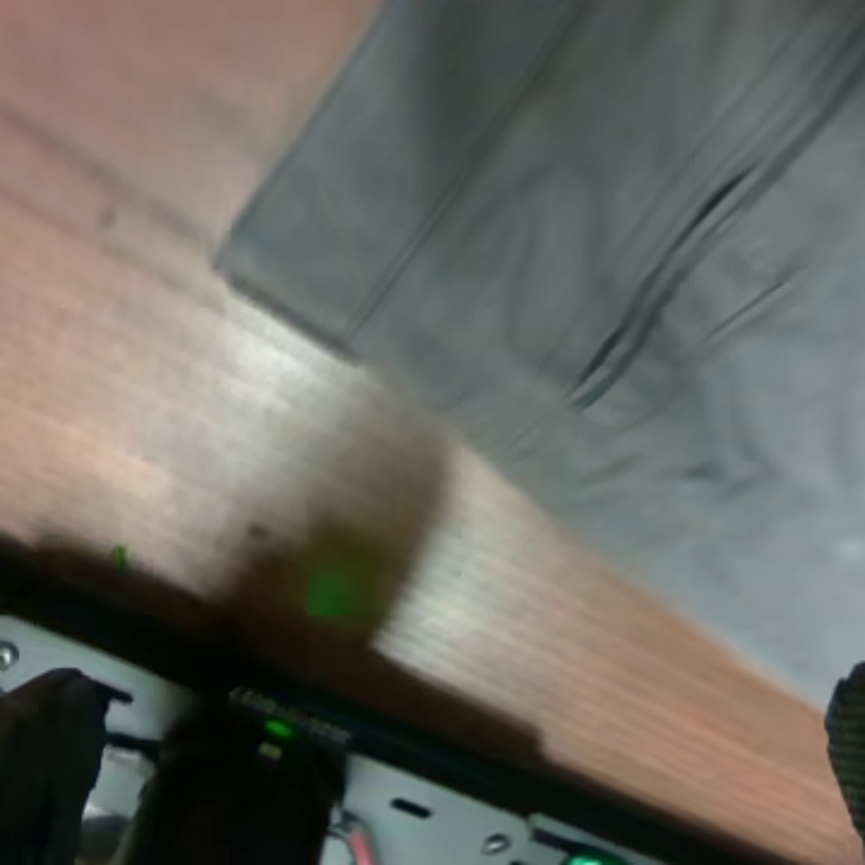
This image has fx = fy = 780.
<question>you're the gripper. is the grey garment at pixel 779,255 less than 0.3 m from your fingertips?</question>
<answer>Yes</answer>
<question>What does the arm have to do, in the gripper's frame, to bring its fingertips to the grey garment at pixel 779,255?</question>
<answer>0.088 m right, 0.021 m up, 0.147 m forward</answer>
